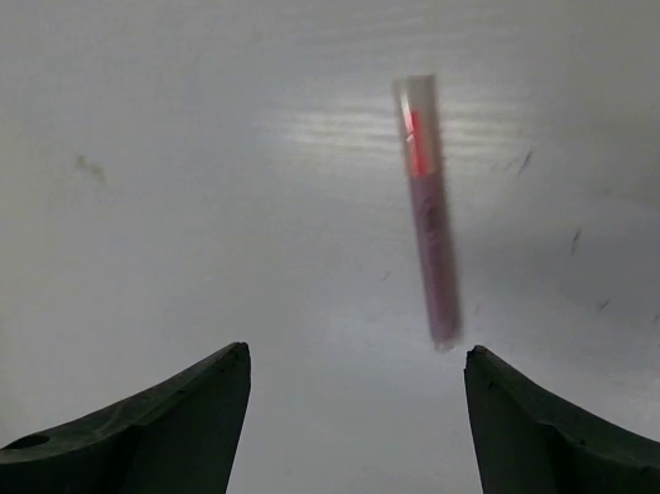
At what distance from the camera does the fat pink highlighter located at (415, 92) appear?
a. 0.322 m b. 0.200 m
b
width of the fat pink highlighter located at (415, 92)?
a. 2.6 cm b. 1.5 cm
b
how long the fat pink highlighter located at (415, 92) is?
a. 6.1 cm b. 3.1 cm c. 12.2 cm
c
